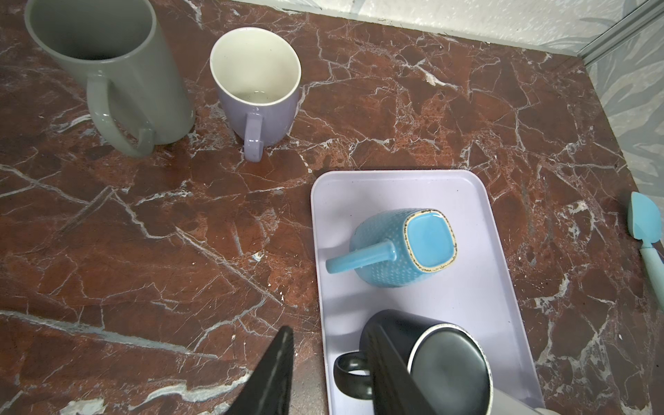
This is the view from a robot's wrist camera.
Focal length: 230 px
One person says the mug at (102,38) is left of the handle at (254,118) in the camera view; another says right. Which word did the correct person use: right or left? left
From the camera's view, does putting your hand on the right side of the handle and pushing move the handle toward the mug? yes
